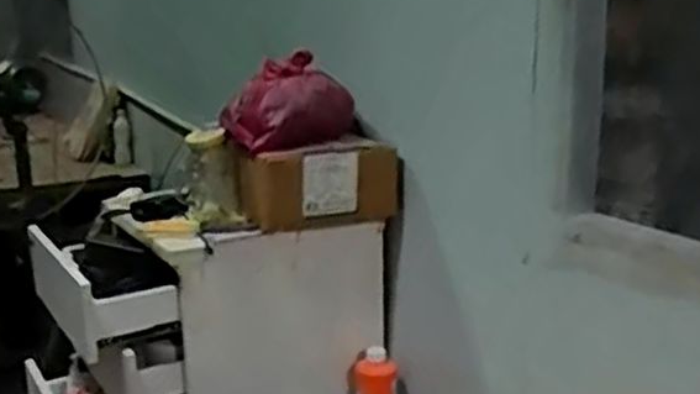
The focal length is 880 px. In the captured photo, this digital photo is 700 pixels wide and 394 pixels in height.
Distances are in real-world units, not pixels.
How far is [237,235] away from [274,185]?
9.6cm

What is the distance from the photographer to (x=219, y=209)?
57.60 inches

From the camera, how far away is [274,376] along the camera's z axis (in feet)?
4.96

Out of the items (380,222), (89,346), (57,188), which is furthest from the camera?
(57,188)

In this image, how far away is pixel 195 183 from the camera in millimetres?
1443

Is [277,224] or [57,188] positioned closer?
[277,224]

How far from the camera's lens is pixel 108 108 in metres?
2.86

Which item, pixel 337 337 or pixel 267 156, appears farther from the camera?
pixel 337 337

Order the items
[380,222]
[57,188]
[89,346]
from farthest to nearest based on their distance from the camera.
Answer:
[57,188] → [380,222] → [89,346]

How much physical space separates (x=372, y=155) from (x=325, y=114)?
0.336 ft

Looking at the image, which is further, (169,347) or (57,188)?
(57,188)

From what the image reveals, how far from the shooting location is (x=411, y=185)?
1.46 metres

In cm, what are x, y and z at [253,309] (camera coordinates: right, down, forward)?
(-15.8, 18.4, 144.6)

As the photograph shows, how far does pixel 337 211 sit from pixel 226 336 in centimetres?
27.5

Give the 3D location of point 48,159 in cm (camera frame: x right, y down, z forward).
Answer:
(-87.9, -10.8, 257.4)

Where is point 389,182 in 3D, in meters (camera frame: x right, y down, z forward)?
(0.065, -0.024, 1.451)

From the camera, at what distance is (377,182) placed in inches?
56.87

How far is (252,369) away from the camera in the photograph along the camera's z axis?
1.49 meters

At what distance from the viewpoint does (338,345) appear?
1537mm

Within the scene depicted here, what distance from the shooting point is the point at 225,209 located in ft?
4.80

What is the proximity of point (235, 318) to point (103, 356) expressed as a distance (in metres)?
0.22

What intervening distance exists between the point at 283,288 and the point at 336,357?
0.589ft

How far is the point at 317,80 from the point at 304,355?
1.540ft
